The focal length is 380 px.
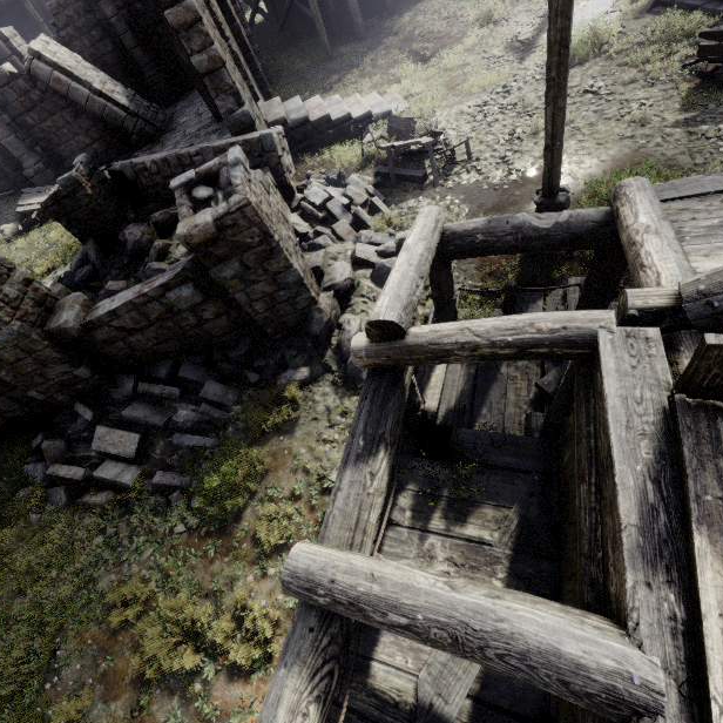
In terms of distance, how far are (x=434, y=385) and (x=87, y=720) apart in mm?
6742

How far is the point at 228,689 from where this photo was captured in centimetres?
501

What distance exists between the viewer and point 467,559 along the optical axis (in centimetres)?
491

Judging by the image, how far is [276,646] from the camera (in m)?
5.18

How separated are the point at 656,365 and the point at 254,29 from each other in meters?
33.4

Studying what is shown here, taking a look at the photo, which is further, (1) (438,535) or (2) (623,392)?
(1) (438,535)

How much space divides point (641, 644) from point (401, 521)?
12.5 ft

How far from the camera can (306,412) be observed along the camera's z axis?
7357 millimetres

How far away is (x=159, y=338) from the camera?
7711 millimetres

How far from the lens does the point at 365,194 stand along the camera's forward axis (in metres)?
11.0

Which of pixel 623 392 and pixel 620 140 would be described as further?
pixel 620 140

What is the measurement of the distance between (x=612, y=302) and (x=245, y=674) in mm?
7891

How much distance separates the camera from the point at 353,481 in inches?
145

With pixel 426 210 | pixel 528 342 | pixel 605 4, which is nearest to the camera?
pixel 528 342

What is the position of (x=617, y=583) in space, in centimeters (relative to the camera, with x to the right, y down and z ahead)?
(142, 123, 210)

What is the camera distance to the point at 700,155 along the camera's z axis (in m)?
7.88

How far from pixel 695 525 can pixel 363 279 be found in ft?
23.6

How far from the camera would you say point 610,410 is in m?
2.50

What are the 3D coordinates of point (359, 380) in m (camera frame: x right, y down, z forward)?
(-0.03, 0.38, 7.40)

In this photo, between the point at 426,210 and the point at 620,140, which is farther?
the point at 620,140

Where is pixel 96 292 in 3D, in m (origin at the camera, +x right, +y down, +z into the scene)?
(-6.94, -1.81, 9.85)

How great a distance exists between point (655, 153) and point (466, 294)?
552cm

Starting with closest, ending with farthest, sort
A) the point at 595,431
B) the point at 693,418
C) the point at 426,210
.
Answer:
the point at 693,418, the point at 595,431, the point at 426,210
